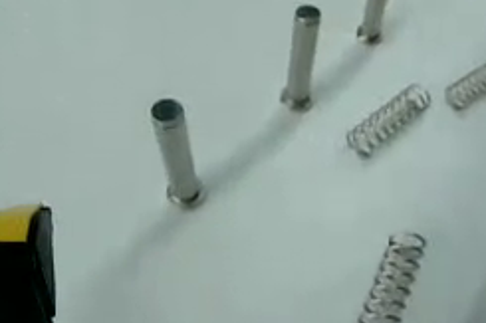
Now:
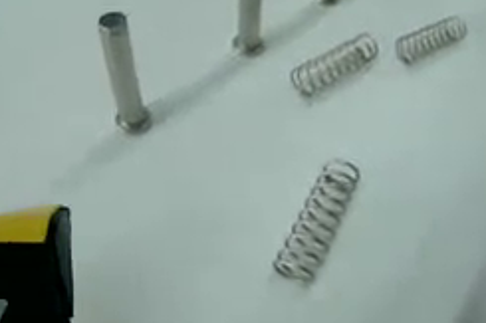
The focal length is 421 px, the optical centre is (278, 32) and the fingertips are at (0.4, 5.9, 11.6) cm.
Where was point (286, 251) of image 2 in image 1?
out of view
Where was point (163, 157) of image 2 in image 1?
[222, 233]
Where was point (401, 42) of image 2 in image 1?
[452, 89]
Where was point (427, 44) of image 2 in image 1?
[476, 89]
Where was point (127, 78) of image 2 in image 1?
[183, 162]
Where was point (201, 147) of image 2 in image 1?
[261, 221]
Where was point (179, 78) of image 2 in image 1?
[228, 140]
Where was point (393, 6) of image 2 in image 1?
[434, 42]
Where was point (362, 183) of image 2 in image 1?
[426, 250]
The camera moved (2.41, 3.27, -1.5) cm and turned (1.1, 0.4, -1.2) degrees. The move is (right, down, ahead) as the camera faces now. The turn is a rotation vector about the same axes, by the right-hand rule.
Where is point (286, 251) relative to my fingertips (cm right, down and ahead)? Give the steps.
Same point in image 1: out of view, so can't triangulate
Depth: about 14.4 cm
Right of the camera: about 0.3 cm
Down from the camera: about 8.3 cm
From the fingertips = (right, down, depth) - fingertips = (0.3, 8.3, 14.4) - (0.4, 5.9, 11.6) = (-0.1, 2.4, 2.8) cm
Between the fingers? no
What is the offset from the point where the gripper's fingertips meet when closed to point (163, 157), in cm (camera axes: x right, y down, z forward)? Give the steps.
Same point in image 1: (222, 233)
Lens distortion: too large to triangulate
Depth: about 17.3 cm
Right of the camera: about -5.0 cm
Down from the camera: about 5.5 cm
From the fingertips = (right, down, depth) - fingertips = (-5.0, 5.5, 17.3) - (0.4, 5.9, 11.6) = (-5.4, -0.4, 5.7) cm
Between the fingers? no
